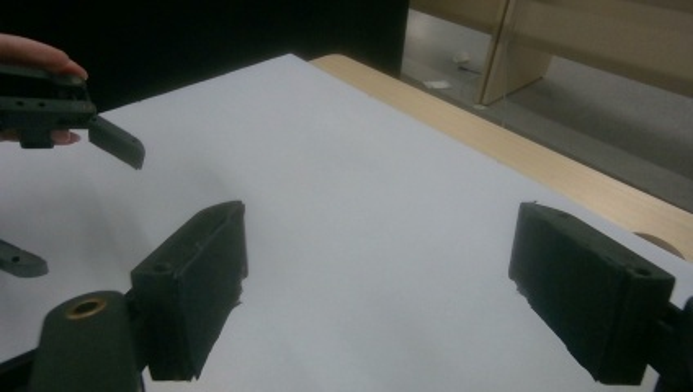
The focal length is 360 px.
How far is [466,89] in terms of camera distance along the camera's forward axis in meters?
1.863

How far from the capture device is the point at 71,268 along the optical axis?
0.916 feet

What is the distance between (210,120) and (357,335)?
1.078 ft

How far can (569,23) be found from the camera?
4.302ft

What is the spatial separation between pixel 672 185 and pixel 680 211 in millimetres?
1312

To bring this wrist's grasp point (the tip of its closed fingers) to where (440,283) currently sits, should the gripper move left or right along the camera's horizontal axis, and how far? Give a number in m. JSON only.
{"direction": "right", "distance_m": 0.063}

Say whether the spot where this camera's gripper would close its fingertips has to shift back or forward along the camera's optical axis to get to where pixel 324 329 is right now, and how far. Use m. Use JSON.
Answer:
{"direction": "forward", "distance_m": 0.130}

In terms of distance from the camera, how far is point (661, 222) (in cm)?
34.2

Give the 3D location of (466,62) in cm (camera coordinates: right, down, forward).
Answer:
(71.1, -79.1, 209.4)

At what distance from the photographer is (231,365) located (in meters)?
0.225

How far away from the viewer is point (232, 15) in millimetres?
1105

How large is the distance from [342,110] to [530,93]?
173.3 cm

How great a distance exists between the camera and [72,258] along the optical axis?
28.6 cm

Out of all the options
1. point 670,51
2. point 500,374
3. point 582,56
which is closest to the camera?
point 500,374

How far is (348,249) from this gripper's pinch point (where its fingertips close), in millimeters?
187

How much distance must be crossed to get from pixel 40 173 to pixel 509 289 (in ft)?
1.508

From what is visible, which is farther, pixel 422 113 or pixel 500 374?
pixel 422 113

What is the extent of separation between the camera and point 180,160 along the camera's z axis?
0.381m

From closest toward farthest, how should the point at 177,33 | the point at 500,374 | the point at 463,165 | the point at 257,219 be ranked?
the point at 500,374, the point at 257,219, the point at 463,165, the point at 177,33

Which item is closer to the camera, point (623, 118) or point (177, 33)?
point (177, 33)

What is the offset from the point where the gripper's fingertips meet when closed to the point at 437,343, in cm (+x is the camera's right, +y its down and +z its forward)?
(5.2, 9.2, 12.3)

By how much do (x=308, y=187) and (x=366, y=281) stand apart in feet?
0.402

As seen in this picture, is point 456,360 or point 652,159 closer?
point 456,360

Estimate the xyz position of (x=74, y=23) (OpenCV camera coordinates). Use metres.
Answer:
(-0.613, -0.390, 0.795)

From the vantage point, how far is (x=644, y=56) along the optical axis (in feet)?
3.932

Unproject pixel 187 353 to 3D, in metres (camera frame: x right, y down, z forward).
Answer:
(-0.030, 0.030, 0.067)

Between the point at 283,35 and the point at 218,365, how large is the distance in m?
1.285
